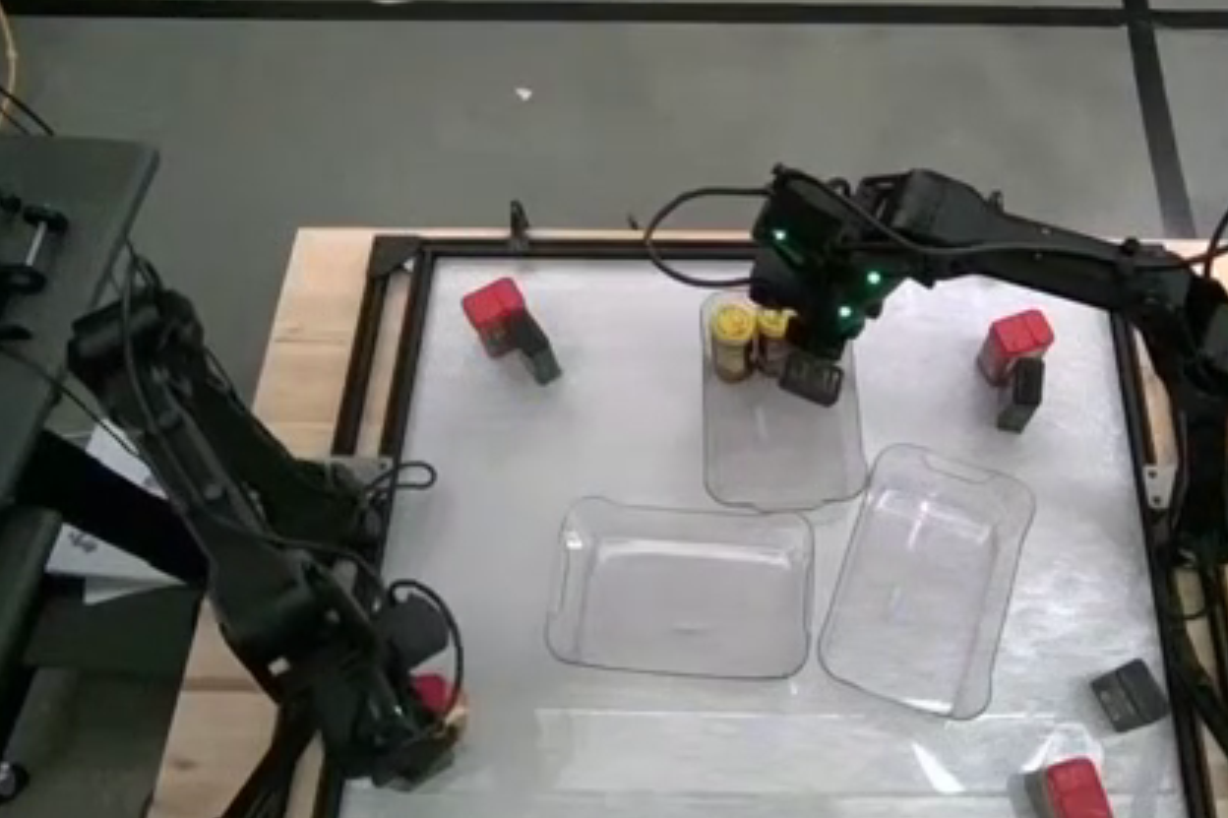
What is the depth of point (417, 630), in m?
0.811
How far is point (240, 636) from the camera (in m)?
0.648
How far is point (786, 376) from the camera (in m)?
0.821
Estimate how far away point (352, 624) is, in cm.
68.5
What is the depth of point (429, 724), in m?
0.782
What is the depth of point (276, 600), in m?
0.656
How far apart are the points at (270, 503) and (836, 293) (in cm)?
55.7
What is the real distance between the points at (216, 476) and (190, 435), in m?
0.034
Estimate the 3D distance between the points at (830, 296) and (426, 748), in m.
0.505
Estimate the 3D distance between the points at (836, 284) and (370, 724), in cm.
49.6
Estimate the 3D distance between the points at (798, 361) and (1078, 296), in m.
0.241
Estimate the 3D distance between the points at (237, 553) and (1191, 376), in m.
0.700
